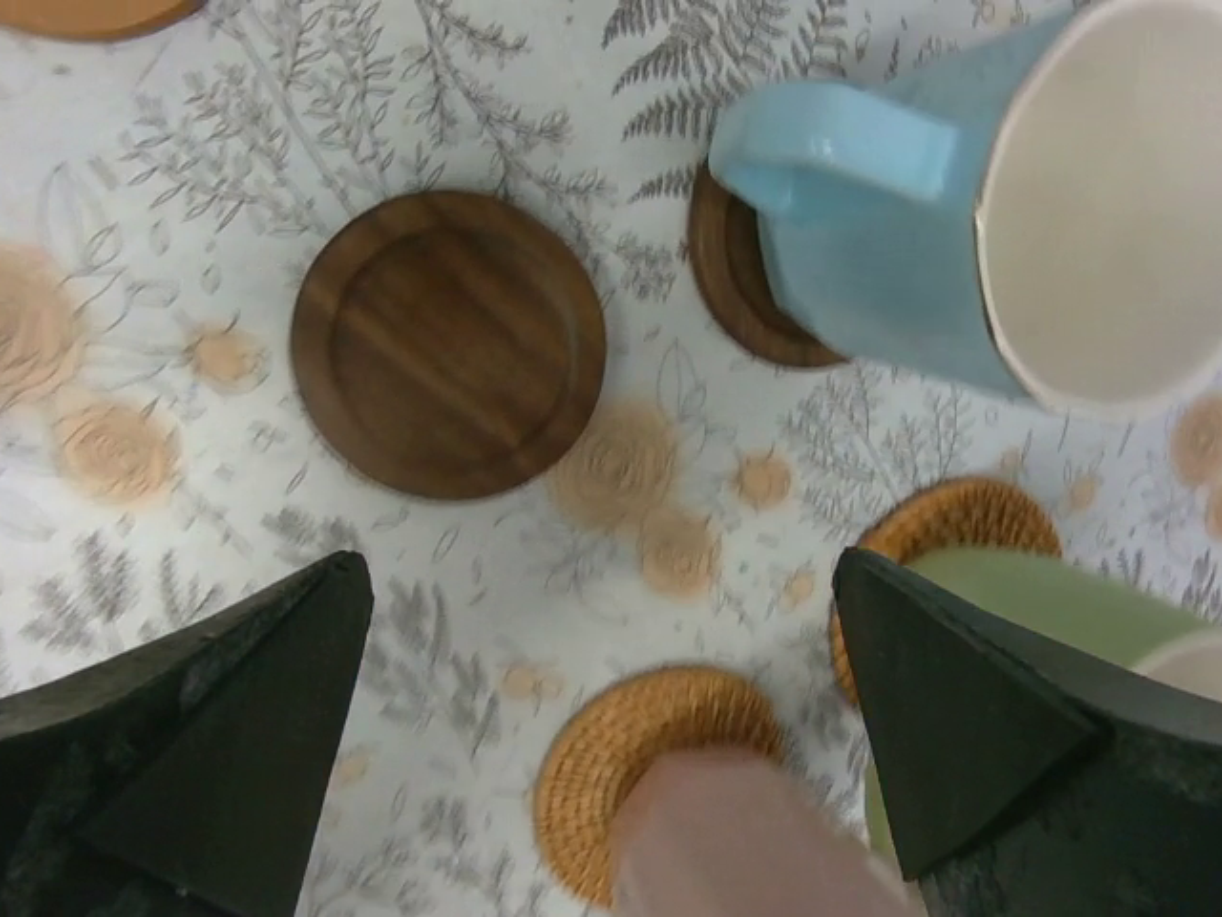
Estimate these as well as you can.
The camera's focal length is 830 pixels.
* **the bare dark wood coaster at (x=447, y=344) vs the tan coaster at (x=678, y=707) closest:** the bare dark wood coaster
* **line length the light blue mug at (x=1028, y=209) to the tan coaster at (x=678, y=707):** 19.0 cm
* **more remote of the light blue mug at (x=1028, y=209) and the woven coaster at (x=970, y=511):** the woven coaster
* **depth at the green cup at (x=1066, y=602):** 23.8 cm
